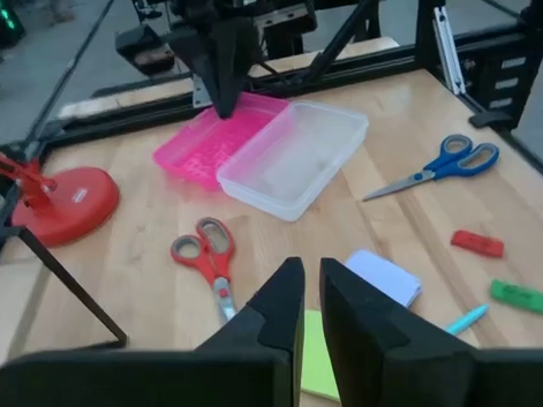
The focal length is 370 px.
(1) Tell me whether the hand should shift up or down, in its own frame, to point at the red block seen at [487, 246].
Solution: In the gripper's frame, pointing straight at the red block seen at [487, 246] requires the gripper to move down.
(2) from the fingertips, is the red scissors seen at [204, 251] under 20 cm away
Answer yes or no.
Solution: No.
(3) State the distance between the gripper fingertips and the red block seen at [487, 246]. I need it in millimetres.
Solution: The red block seen at [487, 246] is 353 mm away.
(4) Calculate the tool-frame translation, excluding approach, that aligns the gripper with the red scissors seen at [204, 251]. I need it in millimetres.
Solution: To center the red scissors seen at [204, 251] on the tool axis, the gripper moves 100 mm left and 144 mm down.
